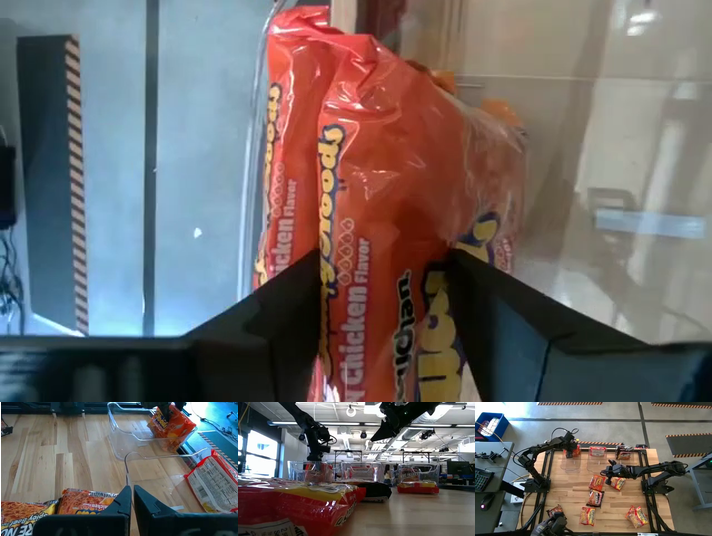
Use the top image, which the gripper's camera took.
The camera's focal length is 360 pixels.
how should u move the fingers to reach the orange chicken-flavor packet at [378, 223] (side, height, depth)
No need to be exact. Left: 6 mm, up: 24 mm, back: 24 mm
